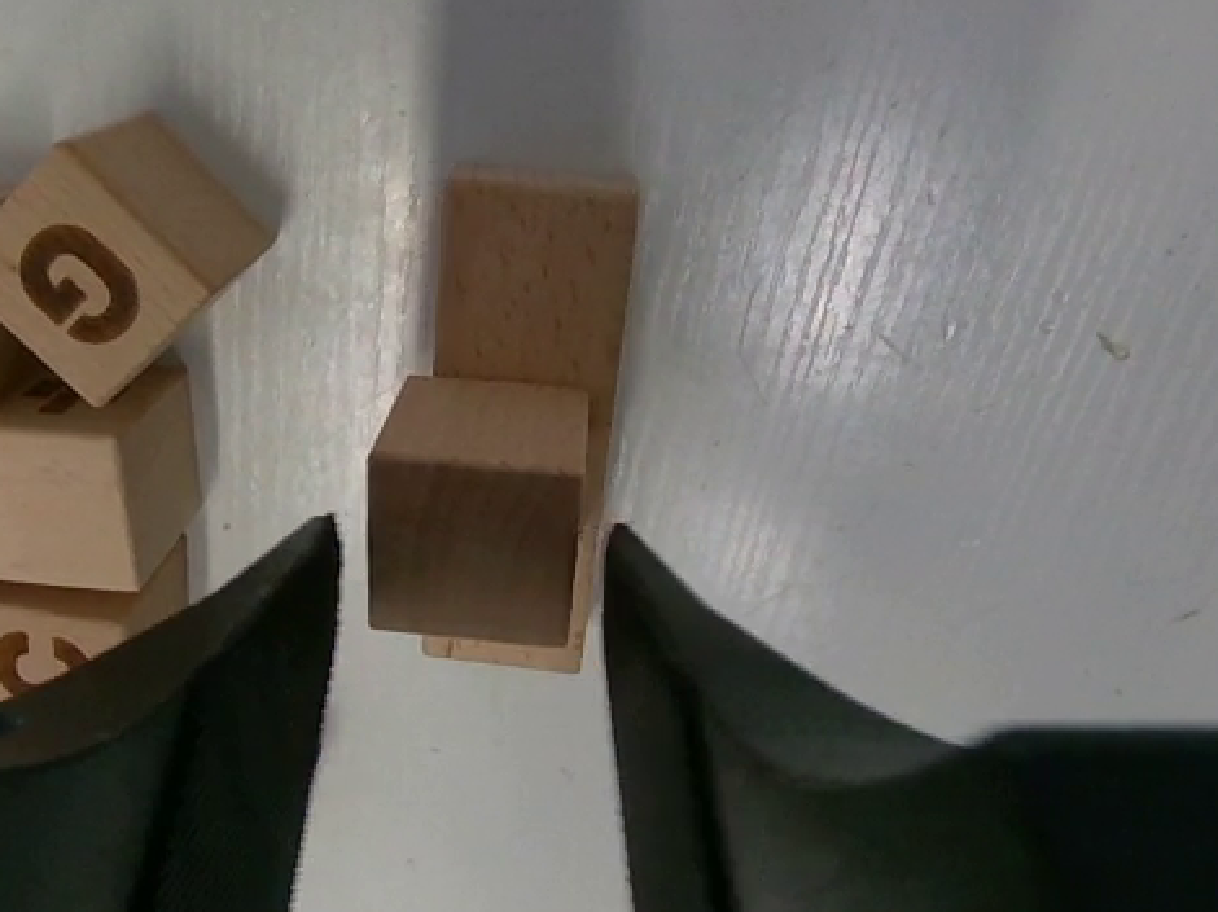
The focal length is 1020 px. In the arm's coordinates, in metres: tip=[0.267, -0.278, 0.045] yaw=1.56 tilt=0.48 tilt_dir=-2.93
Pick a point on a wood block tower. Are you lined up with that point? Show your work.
Wood block tower: at (537, 283)
Spot straight below the gripper: (466, 538)
Offset right in the image ≈ 0.008 m
Offset up in the image ≈ 0.032 m
Image right, in the arm's axes = (cos(yaw), sin(yaw)) = (cos(1.56), sin(1.56)) = (0.011, 1.000)
Image up, in the arm's axes = (-sin(yaw), cos(yaw)) = (-1.000, 0.011)
Move = offset right × image right + offset up × image up = 0.008 × (0.011, 1.000) + 0.032 × (-1.000, 0.011) = (-0.032, 0.008) m
Target = tip + move = (0.267, -0.278) + (-0.032, 0.008) = (0.235, -0.270) m
Length of the move = √((-0.032)² + 0.008²) = 0.033 m
Lined up (within 0.02 m)? 0.033 ≥ 0.02, so no
